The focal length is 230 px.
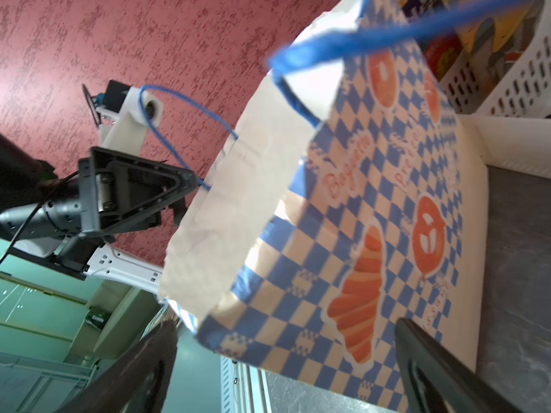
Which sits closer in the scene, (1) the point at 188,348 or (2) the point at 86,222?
(2) the point at 86,222

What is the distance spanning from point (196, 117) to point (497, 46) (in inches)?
24.49

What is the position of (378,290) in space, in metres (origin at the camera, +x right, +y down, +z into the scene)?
(0.064, 0.048, 0.141)

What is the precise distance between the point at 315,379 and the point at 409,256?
3.85 inches

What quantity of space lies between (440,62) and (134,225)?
0.438 m

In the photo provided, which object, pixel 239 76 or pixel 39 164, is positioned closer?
pixel 39 164

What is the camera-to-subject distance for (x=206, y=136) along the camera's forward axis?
0.677 metres

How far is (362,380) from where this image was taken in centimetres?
14.1

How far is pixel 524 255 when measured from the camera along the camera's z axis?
234 mm

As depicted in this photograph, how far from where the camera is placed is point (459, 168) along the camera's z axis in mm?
237

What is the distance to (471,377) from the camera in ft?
0.215

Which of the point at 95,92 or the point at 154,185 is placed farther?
the point at 95,92

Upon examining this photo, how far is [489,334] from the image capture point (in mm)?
227

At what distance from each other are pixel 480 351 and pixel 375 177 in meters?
0.225

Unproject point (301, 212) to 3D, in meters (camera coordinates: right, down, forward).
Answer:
(0.012, 0.002, 0.106)

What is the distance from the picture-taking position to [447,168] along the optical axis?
213mm

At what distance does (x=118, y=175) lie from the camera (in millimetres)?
190
